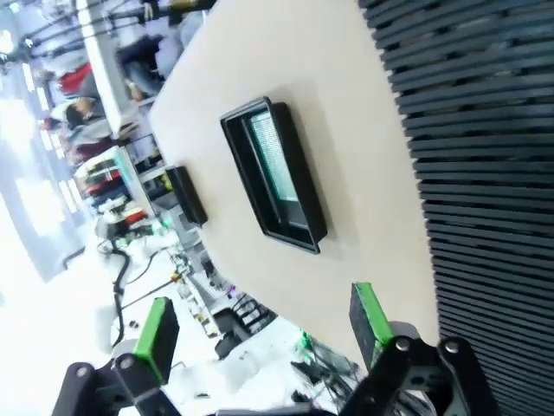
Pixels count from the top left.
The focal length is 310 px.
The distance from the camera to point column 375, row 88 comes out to 23 centimeters.
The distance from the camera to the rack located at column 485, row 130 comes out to 15 centimeters.
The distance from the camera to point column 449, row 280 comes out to 22 centimeters.
